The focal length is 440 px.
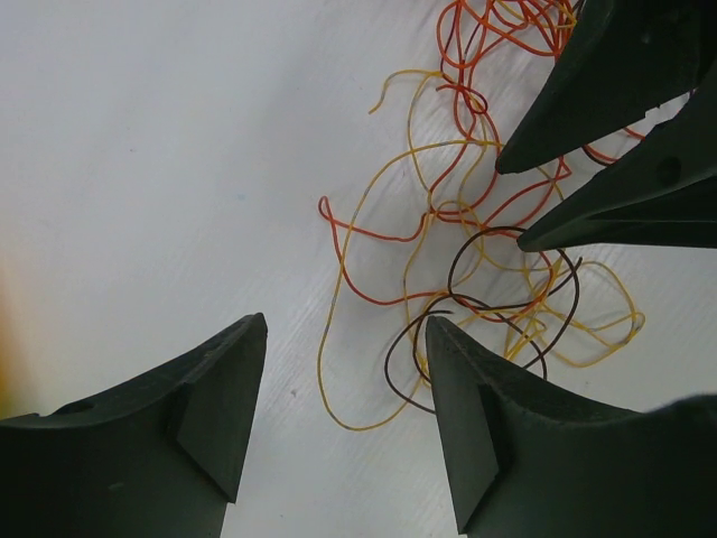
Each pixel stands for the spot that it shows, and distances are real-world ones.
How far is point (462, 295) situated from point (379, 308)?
0.05 meters

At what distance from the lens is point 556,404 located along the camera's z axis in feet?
0.24

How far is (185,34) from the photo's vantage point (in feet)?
0.91

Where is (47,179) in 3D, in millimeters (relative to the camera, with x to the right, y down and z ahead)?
(-206, -63, 285)

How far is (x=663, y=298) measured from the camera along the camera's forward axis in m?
0.25

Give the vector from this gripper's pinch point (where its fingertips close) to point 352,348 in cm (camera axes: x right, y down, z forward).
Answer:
(0.0, 2.8, 11.8)

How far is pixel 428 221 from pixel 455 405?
0.17 metres

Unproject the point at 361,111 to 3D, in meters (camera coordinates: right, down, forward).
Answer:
(0.000, -0.100, 0.267)

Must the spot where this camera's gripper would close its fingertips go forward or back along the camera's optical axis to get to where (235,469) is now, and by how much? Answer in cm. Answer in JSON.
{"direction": "back", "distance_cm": 3.6}

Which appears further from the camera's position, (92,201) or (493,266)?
(92,201)

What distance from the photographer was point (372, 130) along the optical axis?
0.875 ft

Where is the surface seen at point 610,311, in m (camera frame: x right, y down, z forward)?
(0.145, 0.021, 0.255)

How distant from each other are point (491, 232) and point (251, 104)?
6.59 inches

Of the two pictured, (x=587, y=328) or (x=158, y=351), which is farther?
(x=158, y=351)

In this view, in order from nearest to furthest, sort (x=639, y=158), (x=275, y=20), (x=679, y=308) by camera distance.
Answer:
(x=639, y=158) < (x=679, y=308) < (x=275, y=20)

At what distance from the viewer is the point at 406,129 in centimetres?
26.5

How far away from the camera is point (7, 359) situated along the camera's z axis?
287 mm

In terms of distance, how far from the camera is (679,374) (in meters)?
0.25

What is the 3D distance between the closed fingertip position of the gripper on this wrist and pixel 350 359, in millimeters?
123

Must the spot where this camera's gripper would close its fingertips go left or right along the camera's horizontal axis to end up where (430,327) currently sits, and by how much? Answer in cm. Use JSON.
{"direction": "right", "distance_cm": 2.8}

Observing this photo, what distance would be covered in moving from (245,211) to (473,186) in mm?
140

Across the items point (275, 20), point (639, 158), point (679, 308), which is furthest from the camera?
point (275, 20)

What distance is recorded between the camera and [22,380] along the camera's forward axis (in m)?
0.29

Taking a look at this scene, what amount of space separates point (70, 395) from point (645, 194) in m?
0.33

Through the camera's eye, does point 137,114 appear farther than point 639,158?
Yes

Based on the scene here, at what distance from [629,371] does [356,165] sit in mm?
202

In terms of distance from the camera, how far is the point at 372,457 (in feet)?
0.87
